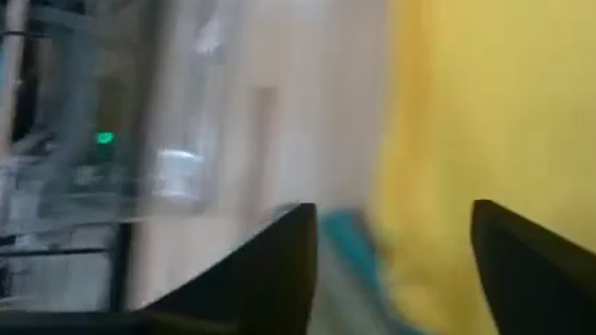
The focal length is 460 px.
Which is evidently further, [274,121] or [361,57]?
[274,121]

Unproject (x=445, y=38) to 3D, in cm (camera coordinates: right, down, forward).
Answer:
(5.5, -4.8, 16.2)

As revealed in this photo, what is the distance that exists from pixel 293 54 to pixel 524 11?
0.441 feet

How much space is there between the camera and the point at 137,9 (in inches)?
17.64

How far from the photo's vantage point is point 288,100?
0.250m

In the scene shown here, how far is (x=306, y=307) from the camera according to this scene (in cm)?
9.0

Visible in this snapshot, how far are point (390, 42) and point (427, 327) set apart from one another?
0.370ft

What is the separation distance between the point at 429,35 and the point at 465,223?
73mm

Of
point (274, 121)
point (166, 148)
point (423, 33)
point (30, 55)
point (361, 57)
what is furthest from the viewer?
point (30, 55)

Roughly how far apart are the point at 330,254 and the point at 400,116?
0.063 meters

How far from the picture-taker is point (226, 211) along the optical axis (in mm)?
300

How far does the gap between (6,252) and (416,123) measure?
3.297 m

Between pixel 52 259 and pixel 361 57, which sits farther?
pixel 52 259

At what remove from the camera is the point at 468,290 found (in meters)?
0.149

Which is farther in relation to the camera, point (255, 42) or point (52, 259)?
point (52, 259)

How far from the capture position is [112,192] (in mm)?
463

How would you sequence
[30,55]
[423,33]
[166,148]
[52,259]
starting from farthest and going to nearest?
1. [52,259]
2. [30,55]
3. [166,148]
4. [423,33]

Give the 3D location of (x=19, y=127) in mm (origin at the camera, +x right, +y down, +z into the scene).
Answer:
(-1560, -232, 2736)

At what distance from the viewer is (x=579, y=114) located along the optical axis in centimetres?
12.1

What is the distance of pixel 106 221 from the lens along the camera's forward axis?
1.522ft

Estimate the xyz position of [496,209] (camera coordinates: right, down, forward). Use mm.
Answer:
(44, 9, 96)

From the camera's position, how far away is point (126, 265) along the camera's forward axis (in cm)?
45.5

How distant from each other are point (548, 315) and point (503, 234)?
0.059 feet
